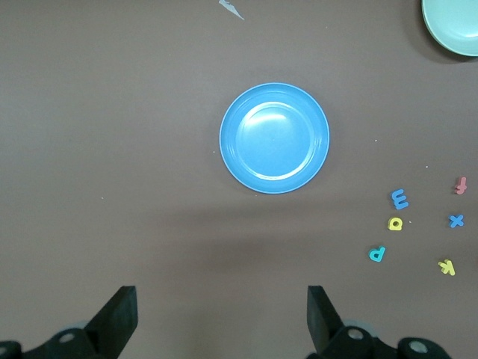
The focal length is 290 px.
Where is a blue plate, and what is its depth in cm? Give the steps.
Location: (274, 134)
Opposite edges: (274, 83), (274, 193)
Size in the image = 193 - 83 = 110 px
True size: about 19.7 cm
Depth = focal length * true size / size in the image = 290 * 19.7 / 110 = 51.9 cm
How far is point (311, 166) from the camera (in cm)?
53.4
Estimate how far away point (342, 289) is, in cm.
58.4
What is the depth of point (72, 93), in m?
0.539
